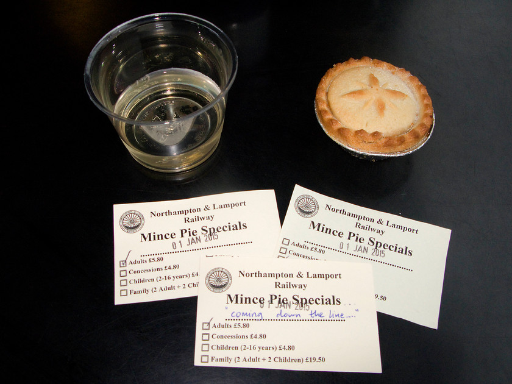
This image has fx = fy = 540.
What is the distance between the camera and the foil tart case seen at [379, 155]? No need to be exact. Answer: 30 cm.
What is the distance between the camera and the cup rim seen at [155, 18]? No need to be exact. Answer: 31 cm.
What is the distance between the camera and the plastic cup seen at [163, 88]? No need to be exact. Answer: 32 cm.
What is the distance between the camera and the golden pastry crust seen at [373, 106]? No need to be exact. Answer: 31 cm.
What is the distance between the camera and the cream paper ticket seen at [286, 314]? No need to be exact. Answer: 28 cm.
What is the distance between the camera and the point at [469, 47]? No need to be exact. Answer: 36 cm.
